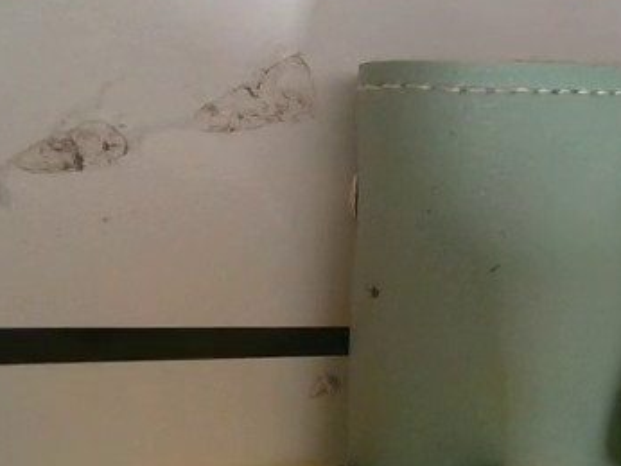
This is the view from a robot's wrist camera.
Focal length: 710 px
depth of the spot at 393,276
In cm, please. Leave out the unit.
8.3
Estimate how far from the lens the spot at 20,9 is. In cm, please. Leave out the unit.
7.2
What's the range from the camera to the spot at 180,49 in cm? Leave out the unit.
7.9
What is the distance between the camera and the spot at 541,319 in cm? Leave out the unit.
8.7
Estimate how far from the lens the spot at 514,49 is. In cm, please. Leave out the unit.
9.9
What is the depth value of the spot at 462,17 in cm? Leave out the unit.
9.4
